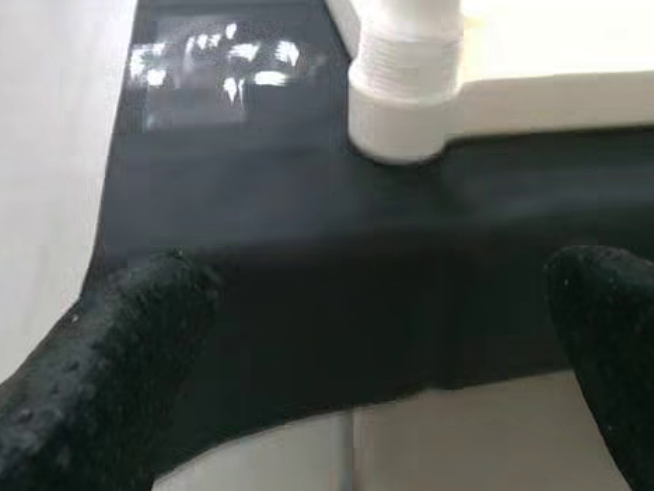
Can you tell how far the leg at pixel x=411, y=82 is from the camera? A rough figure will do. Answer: 9 inches
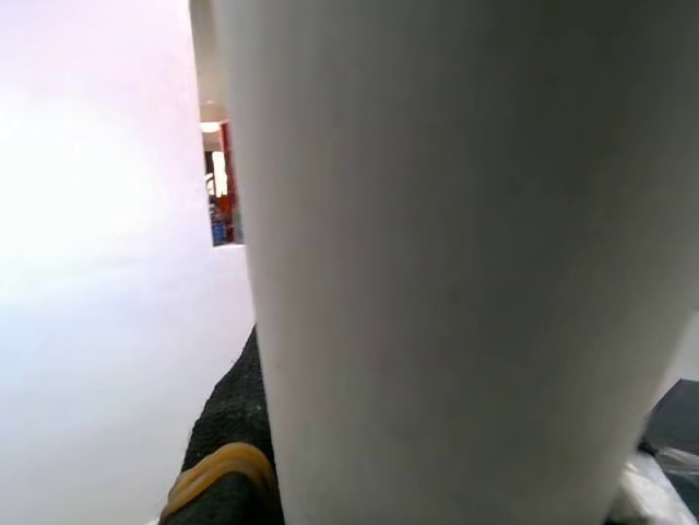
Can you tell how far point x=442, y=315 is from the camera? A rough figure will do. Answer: 2 inches
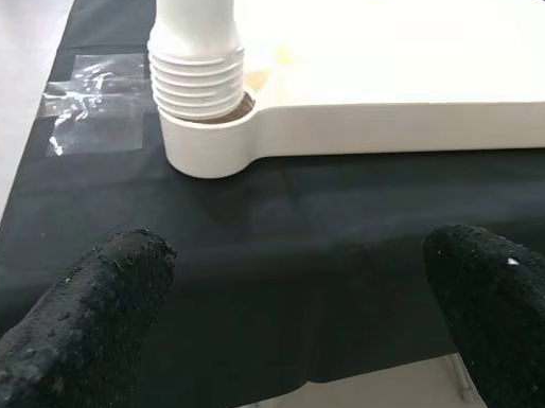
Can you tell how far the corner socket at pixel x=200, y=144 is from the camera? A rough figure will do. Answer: 9 inches
